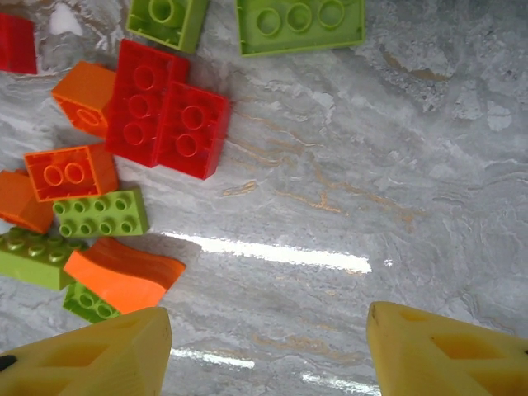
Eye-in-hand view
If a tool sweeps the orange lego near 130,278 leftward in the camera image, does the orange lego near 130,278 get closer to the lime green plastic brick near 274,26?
no
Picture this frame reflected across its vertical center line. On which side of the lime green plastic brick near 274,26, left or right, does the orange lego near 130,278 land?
right
